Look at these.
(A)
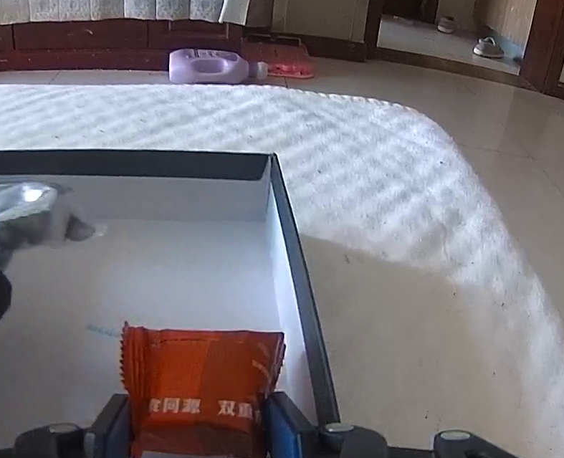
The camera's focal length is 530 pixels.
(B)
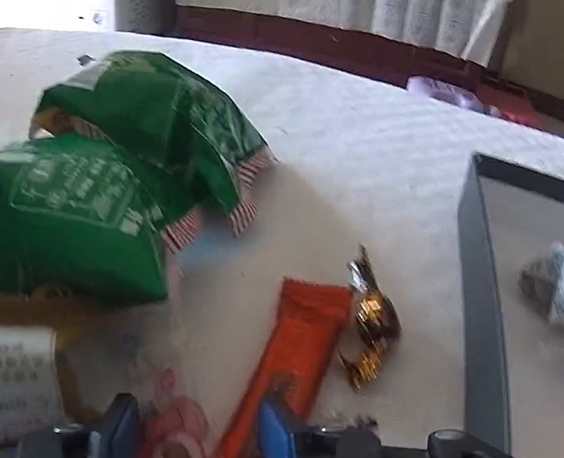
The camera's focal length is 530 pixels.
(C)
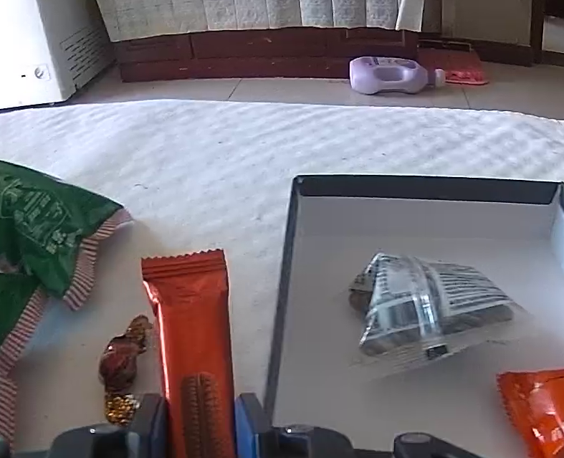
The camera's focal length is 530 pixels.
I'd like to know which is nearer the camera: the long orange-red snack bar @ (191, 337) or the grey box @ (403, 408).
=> The long orange-red snack bar is closer.
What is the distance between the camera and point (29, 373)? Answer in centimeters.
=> Estimated at 26.0 centimeters.
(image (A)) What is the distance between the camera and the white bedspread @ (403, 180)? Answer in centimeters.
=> Depth: 36.4 centimeters.
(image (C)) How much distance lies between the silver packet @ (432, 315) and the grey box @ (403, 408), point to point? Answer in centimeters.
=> Approximately 4.5 centimeters.
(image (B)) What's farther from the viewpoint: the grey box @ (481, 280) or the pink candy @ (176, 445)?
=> The grey box, it's more distant.
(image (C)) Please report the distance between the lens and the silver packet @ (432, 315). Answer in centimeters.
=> That's 22.8 centimeters.
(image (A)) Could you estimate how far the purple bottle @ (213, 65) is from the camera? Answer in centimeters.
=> It's about 174.4 centimeters away.
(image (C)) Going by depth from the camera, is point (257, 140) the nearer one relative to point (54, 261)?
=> Nope.
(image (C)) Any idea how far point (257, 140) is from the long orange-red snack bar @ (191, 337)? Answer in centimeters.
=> Estimated: 33.5 centimeters.
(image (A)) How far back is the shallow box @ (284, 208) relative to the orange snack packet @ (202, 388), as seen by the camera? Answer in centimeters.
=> The shallow box @ (284, 208) is 11.6 centimeters farther back.
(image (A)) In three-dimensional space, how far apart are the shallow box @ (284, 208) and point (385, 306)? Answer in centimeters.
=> Roughly 6.9 centimeters in a straight line.
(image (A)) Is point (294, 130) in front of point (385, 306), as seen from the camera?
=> Nope.
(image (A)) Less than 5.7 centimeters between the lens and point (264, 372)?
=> Nope.
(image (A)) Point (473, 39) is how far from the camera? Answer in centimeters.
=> Roughly 318.1 centimeters from the viewpoint.
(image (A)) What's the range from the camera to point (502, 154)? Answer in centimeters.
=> Around 175.2 centimeters.
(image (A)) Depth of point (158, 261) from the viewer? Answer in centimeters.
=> That's 25.7 centimeters.
